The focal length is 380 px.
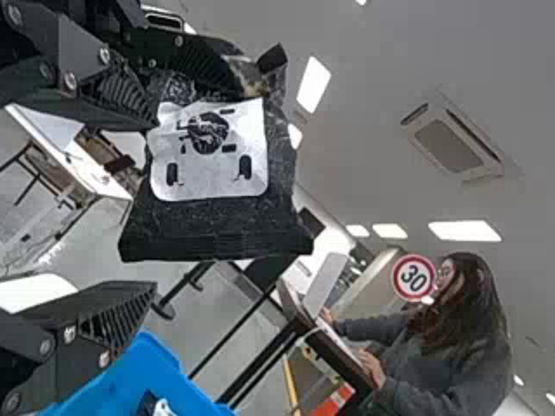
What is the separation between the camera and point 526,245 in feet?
11.40

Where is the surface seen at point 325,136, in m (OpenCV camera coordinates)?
(0.638, -0.966, 5.038)

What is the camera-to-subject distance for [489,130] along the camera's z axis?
265.3 centimetres

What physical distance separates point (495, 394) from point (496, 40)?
1.82 m

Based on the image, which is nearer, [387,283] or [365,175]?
[365,175]

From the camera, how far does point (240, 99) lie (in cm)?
19.2

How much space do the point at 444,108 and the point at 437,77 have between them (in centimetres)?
29.6

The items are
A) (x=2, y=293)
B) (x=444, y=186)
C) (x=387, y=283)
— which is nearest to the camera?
(x=2, y=293)

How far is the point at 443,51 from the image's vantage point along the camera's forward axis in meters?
2.39

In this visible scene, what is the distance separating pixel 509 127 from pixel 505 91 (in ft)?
1.04

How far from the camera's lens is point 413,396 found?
1129 mm

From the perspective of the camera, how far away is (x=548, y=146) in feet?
7.69

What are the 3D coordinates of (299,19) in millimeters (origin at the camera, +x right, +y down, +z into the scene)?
(198, -1727, 3426)

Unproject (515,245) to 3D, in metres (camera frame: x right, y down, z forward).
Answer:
(2.324, 0.364, 3.622)

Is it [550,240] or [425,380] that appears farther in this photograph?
[550,240]

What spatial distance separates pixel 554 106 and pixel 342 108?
7.311 feet

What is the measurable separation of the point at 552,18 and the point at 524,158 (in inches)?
44.31

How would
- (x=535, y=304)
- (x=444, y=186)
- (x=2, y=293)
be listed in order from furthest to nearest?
(x=535, y=304), (x=444, y=186), (x=2, y=293)

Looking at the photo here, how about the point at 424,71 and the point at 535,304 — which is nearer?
the point at 424,71

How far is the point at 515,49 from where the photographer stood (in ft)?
6.54

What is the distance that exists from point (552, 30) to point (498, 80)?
0.49 meters

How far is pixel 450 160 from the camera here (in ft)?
10.84

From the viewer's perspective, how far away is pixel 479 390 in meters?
1.14
